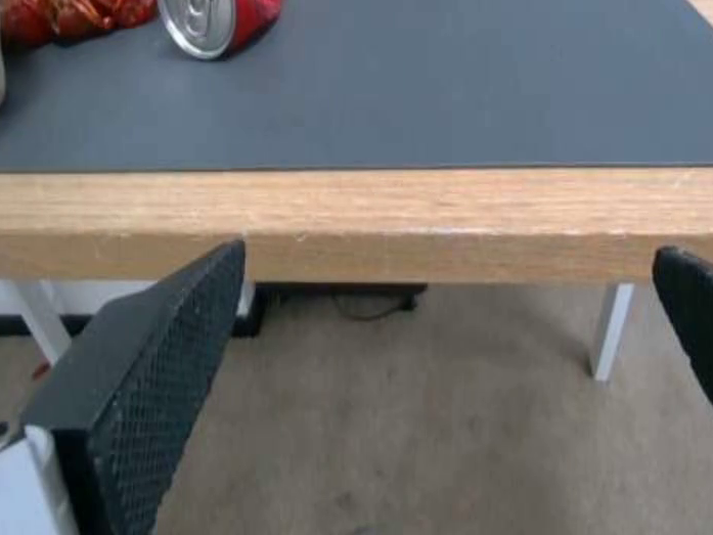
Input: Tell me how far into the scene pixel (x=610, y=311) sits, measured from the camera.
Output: About 92.8 cm.
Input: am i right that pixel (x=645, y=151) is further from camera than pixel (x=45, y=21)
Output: Nope.
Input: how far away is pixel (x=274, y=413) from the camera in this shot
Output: About 105.2 cm.
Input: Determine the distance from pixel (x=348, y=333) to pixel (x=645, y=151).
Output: About 97.8 cm.
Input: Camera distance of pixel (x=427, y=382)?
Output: About 106.3 cm.
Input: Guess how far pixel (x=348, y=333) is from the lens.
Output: About 116.6 cm.
